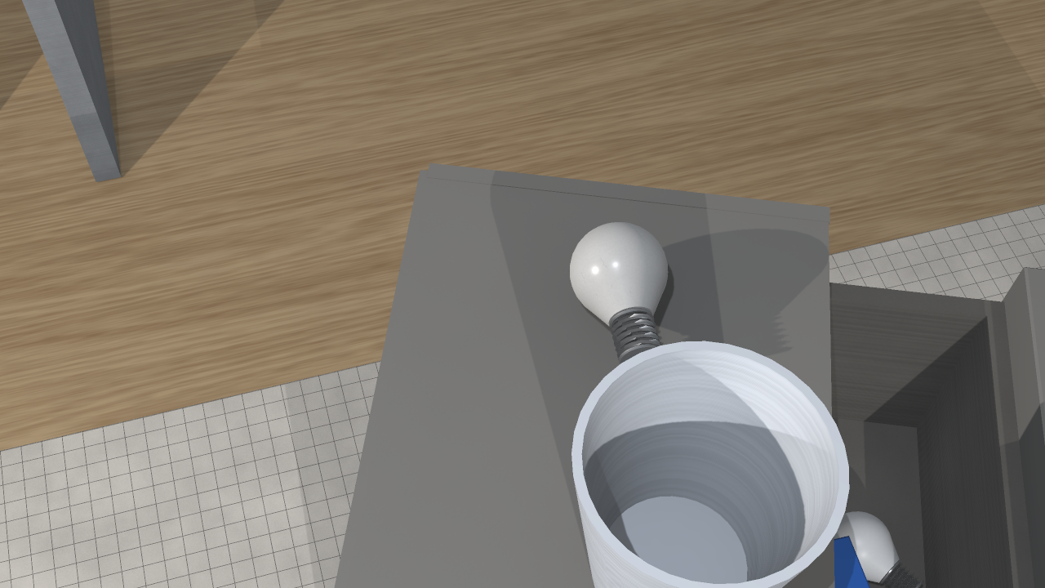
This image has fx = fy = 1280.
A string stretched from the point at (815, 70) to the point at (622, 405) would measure 2.0 m.
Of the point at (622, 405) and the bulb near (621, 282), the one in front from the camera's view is the point at (622, 405).
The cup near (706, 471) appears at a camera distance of 0.4 m.
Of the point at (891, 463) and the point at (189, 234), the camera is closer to the point at (891, 463).
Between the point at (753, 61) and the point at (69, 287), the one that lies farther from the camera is the point at (753, 61).
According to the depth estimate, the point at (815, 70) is 2.3 m from the camera.
